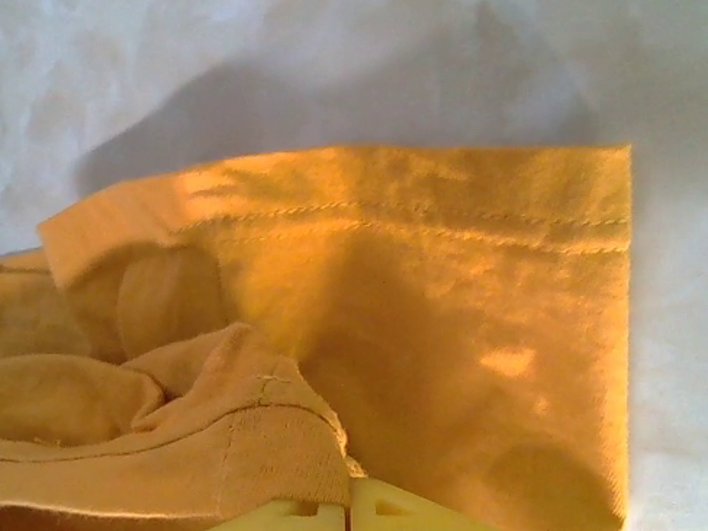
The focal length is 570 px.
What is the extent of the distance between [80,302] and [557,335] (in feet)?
0.51

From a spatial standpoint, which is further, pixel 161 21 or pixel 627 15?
pixel 161 21

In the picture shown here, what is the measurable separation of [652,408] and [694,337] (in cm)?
1.9

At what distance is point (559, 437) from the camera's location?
0.442 ft

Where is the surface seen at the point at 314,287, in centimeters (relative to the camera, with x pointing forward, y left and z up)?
(15.7, 1.1, -0.6)

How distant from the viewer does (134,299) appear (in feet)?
0.59

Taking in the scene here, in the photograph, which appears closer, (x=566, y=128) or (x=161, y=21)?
(x=566, y=128)

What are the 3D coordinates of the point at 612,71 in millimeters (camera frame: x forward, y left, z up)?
(120, -53, 40)

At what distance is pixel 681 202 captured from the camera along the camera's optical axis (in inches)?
4.66

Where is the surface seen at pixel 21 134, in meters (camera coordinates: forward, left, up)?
(0.215, 0.127, 0.050)

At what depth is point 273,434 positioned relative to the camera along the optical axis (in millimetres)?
99

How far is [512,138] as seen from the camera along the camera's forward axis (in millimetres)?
132

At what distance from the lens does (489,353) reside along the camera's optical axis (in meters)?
0.14

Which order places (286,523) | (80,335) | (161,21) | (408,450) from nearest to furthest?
(286,523) → (408,450) → (161,21) → (80,335)

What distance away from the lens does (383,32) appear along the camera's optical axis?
0.466 feet

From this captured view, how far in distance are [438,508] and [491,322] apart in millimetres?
67

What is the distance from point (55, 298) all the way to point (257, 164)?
0.11 m

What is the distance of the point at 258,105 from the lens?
16.2 cm

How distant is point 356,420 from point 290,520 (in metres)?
0.08

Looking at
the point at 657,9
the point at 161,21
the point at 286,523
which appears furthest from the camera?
the point at 161,21

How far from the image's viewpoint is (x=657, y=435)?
0.418ft

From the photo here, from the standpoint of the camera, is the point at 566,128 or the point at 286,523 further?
the point at 566,128

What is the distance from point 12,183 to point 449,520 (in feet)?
0.72
